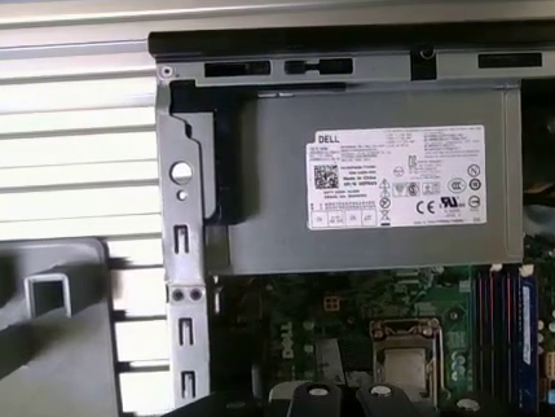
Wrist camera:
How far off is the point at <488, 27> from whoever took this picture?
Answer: 8.1 inches
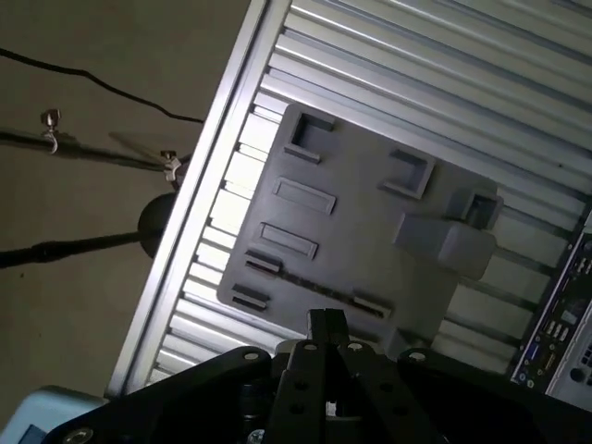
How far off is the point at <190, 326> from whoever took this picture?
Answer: 14.6 inches
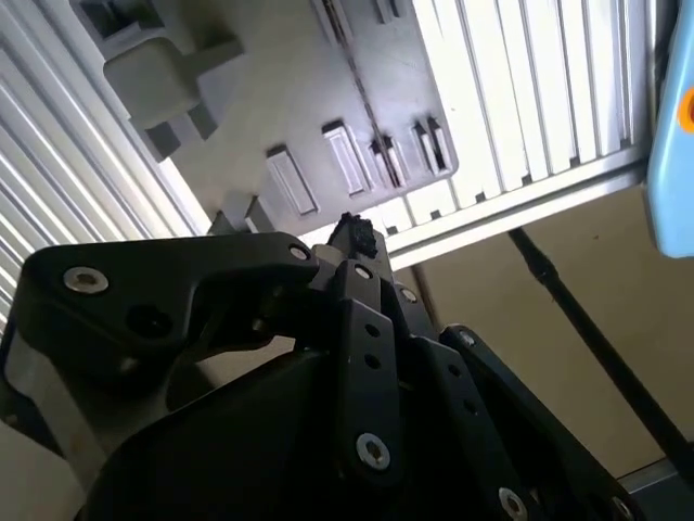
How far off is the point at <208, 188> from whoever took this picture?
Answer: 13.6 inches
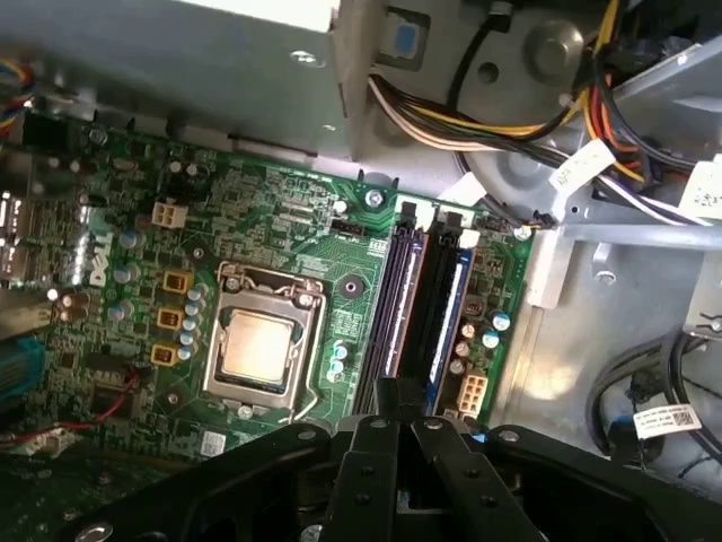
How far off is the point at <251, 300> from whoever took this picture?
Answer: 8.3 inches
